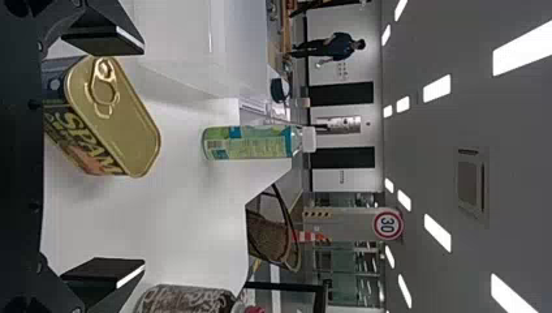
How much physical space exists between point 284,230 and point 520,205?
251.5 centimetres

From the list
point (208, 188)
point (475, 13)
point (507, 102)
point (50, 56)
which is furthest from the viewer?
point (475, 13)

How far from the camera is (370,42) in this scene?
24.357ft

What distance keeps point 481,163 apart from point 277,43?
139.95 inches

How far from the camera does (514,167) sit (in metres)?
2.74

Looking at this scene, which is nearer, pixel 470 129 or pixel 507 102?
pixel 507 102

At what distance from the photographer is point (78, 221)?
0.762ft

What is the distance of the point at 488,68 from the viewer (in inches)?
124.27

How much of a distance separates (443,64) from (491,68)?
1275mm

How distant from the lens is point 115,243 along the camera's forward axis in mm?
270

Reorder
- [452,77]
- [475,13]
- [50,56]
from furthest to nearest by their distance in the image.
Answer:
[452,77], [475,13], [50,56]

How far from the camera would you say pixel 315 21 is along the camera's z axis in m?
7.57

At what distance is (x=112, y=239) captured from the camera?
26.7cm

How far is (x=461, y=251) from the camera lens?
389.1 cm

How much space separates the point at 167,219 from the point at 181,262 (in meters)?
0.07

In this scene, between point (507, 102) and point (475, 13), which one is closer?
point (507, 102)

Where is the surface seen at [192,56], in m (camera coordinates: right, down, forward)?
(-0.097, -0.109, 0.311)

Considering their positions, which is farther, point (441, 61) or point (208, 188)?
point (441, 61)

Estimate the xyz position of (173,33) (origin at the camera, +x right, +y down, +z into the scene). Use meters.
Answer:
(-0.117, -0.135, 0.311)

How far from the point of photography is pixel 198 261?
431 mm

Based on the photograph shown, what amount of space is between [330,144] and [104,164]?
26.333 feet

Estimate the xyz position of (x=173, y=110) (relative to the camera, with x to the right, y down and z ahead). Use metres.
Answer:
(-0.146, -0.062, 0.387)

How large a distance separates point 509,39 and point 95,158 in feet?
12.36
